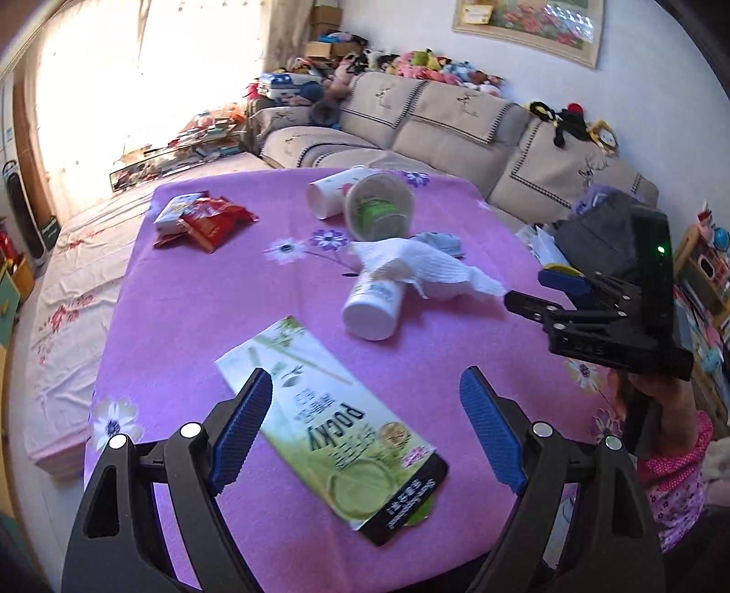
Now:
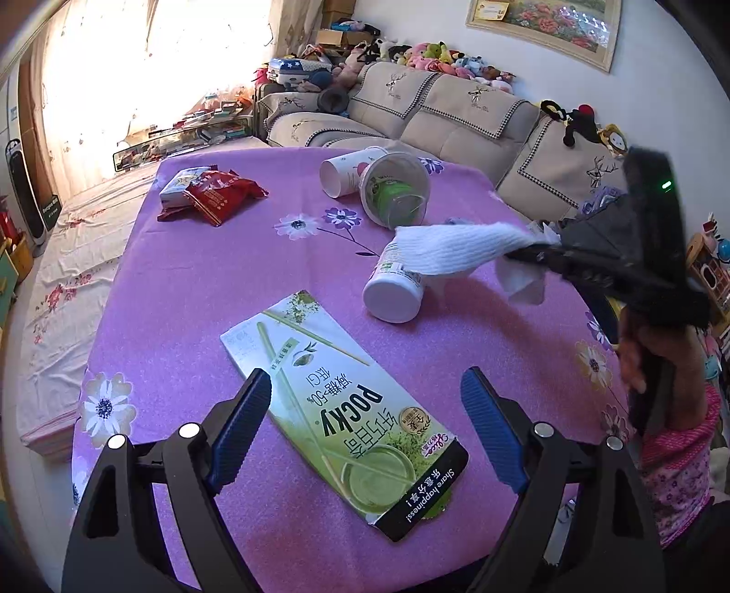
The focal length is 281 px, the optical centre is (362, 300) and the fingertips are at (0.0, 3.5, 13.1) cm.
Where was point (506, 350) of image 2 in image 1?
[489, 361]
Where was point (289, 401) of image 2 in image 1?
[279, 420]
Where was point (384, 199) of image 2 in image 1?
[368, 219]
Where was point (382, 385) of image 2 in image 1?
[364, 403]
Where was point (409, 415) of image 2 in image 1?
[389, 430]
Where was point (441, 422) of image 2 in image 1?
[422, 435]
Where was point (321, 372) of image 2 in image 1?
[307, 392]
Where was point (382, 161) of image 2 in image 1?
[365, 181]
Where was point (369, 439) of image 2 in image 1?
[352, 453]
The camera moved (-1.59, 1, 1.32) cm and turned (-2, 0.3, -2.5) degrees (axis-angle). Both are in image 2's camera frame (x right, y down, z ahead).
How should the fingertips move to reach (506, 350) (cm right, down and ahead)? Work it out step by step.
Match in image 1: (489, 361)
Lens distortion: too large to triangulate
Depth ≈ 24.0 cm
Right of the camera ≈ 13.8 cm
Down from the camera ≈ 4.7 cm
From the fingertips = (right, down, depth) - fingertips = (13.8, 4.7, 24.0) - (0.0, 3.5, 13.1) = (13.8, 1.2, 10.9) cm
Is that point where the fingertips would close? no
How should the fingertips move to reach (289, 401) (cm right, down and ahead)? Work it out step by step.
Match in image 1: (279, 420)
Lens distortion: too large to triangulate
Depth ≈ 15.6 cm
Right of the camera ≈ -4.3 cm
Down from the camera ≈ 6.0 cm
From the fingertips = (right, down, depth) - fingertips = (-4.3, 6.0, 15.6) - (0.0, 3.5, 13.1) = (-4.3, 2.5, 2.5) cm
Is that point where the fingertips would close? no
